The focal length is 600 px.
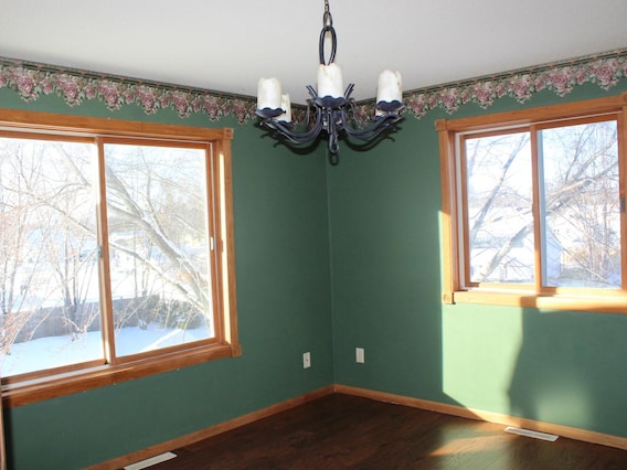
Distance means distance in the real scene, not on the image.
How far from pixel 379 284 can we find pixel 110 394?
6.98 ft

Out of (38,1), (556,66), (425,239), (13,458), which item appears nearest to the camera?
(38,1)

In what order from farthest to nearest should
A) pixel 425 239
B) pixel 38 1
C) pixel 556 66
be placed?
pixel 425 239, pixel 556 66, pixel 38 1

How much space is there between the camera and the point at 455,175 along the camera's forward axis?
428 centimetres

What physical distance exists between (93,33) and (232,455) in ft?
8.25

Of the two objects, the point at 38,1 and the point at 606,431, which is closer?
the point at 38,1

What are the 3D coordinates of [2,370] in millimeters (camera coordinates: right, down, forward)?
(-1680, 731, 3197)

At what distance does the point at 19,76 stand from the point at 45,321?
1.36 meters

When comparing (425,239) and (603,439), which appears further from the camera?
(425,239)

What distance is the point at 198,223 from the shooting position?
4.12m

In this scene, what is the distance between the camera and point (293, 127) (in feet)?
15.2

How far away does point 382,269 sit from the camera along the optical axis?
4.63 m

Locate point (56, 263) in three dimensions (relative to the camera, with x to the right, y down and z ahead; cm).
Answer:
(-148, 16, 341)

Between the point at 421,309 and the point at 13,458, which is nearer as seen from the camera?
the point at 13,458

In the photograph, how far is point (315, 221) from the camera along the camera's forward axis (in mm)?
4826

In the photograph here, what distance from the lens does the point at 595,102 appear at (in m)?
3.60

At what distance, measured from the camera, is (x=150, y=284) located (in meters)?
3.85

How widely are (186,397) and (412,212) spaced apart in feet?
6.77

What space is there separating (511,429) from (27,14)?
363 cm

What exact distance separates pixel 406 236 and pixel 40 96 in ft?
8.65

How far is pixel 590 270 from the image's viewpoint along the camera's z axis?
379 centimetres

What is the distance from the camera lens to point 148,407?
12.1 feet

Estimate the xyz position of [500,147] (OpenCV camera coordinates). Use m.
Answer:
(1.28, -0.60, 4.14)
